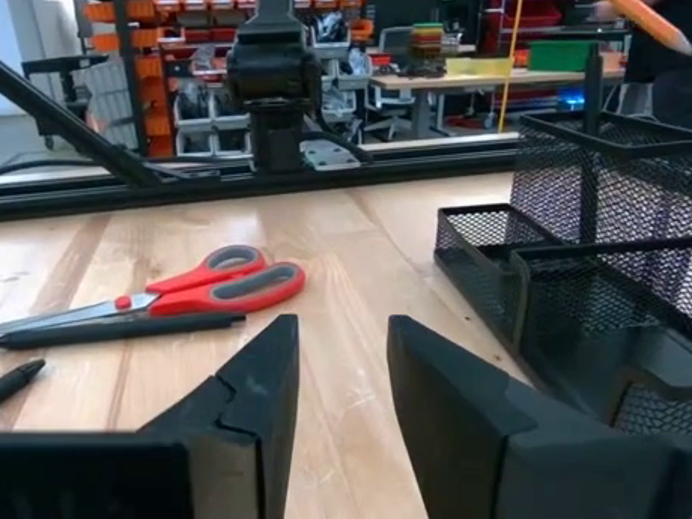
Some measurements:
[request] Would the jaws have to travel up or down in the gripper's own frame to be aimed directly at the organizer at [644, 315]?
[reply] Down
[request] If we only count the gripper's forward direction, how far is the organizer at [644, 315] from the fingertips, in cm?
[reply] Around 13.8 cm
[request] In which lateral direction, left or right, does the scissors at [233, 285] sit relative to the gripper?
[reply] Left
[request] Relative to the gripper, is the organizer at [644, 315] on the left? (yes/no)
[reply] No
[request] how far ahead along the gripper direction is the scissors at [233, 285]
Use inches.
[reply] Around 7.5 in
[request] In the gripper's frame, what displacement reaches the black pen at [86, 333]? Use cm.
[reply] Left by 13.0 cm, down by 8.6 cm, forward by 14.7 cm
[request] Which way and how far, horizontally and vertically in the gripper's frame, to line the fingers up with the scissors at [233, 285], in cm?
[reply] Left by 5.0 cm, down by 7.5 cm
